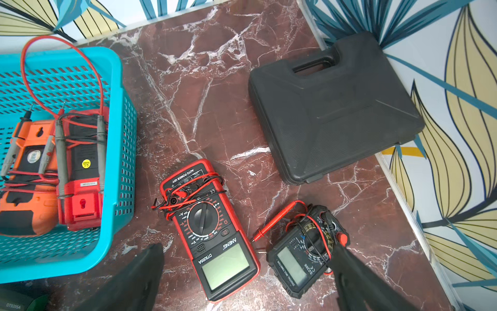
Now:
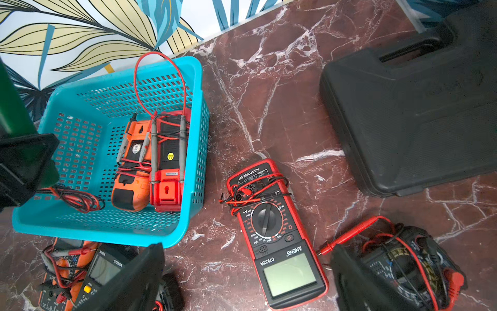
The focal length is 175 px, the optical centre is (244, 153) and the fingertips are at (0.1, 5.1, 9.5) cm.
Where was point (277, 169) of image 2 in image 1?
[212, 169]
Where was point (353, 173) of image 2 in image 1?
[277, 166]
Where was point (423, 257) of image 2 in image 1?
[324, 228]
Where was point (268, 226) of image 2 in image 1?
[205, 225]
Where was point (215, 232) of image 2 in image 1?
[150, 241]
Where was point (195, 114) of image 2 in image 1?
[115, 114]
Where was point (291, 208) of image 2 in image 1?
[226, 204]
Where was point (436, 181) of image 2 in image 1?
[331, 168]
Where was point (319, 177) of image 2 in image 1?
[251, 172]
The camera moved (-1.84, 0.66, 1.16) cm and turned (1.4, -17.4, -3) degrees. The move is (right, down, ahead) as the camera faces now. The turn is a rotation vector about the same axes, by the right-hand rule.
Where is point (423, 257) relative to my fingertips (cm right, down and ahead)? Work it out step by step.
In image 1: (324, 228)
Lens distortion: small
Corrected for the turn = (324, 228) rotated by (-1.4, 17.4, 3) degrees = (397, 257)
Parallax in x = 397 − 423 = -26 px
Pixels from centre = 397 − 244 = 153 px
Depth = (focal length × move right − pixels from centre × move ahead) ÷ parallax = (175 × (-1.84) − 153 × 1.16) ÷ (-26) = (-322 − 177.48) ÷ (-26) = -499.48 ÷ (-26) = 19.2 cm
Right of the camera ≈ 19.7 cm
Down from the camera ≈ 10.7 cm
From the fingertips = (right, down, depth) − fingertips = (19.7, 10.7, 19.2) − (0.1, 5.1, 9.5) = (19.6, 5.6, 9.7) cm
Between the fingers? no
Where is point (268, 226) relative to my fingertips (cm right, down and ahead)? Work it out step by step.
In image 1: (205, 225)
Lens distortion: small
Corrected for the turn = (205, 225) rotated by (-1.4, 17.4, 3) degrees = (255, 228)
Parallax in x = 255 − 268 = -13 px
Pixels from centre = 255 − 244 = 11 px
Depth = (focal length × move right − pixels from centre × move ahead) ÷ parallax = (175 × (-1.84) − 11 × 1.16) ÷ (-13) = (-322 − 12.76) ÷ (-13) = -334.76 ÷ (-13) = 25.8 cm
Right of the camera ≈ 3.6 cm
Down from the camera ≈ 10.1 cm
From the fingertips = (right, down, depth) − fingertips = (3.6, 10.1, 25.8) − (0.1, 5.1, 9.5) = (3.5, 5.0, 16.3) cm
Between the fingers? no
